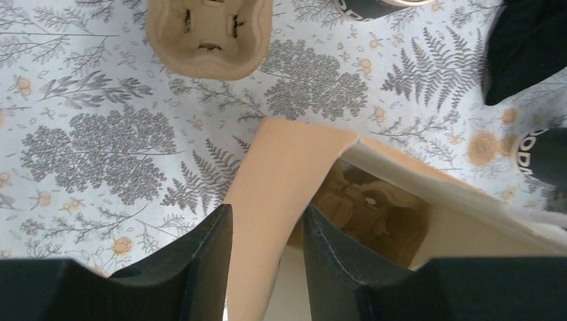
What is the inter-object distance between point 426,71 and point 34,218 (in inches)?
18.65

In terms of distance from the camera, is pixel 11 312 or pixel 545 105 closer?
pixel 11 312

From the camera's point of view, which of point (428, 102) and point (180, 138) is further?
point (428, 102)

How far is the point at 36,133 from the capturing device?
0.333 meters

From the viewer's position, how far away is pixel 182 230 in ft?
1.241

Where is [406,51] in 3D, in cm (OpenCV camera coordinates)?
(14.6, -12.9, 40.2)

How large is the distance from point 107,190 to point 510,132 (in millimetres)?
502

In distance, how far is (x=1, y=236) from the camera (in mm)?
340

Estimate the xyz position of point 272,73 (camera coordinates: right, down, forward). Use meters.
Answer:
(-0.013, -0.096, 0.374)

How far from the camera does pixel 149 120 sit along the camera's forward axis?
0.354 meters

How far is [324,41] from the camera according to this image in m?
0.380

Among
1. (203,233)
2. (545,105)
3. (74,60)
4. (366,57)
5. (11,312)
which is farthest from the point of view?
(545,105)

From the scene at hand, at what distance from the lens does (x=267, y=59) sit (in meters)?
0.371

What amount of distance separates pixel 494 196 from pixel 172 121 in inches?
16.80

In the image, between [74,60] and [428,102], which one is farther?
[428,102]

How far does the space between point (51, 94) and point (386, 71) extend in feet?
1.202

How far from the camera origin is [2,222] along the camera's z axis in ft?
1.111

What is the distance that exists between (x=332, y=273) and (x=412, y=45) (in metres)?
0.391

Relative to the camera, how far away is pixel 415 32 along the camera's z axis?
0.401 meters

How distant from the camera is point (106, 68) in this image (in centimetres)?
33.9

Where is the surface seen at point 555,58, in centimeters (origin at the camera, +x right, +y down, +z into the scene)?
(34.3, -12.9, 43.1)

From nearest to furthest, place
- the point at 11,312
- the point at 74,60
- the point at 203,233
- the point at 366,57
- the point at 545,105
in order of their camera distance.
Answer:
the point at 11,312 < the point at 203,233 < the point at 74,60 < the point at 366,57 < the point at 545,105

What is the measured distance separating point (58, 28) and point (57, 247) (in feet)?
0.752
